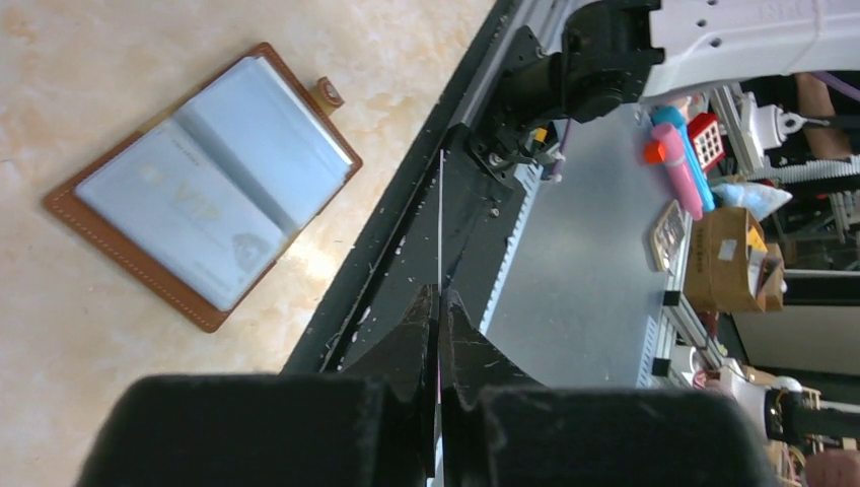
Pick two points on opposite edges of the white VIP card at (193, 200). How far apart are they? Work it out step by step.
Real span: about 6.0 cm
Edges: (148, 254), (219, 170)
Apparent span = sqrt((219 - 148)^2 + (254 - 170)^2) = 110 px
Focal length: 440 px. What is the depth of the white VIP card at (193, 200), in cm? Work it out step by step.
Depth = focal length * real span / apparent span = 440 * 6.0 / 110 = 24.0 cm
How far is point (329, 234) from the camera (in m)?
0.312
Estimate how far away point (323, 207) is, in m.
0.302
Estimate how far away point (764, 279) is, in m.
2.876
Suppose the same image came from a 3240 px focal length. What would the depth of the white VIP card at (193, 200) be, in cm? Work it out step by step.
Depth = focal length * real span / apparent span = 3240 * 6.0 / 110 = 176.7 cm
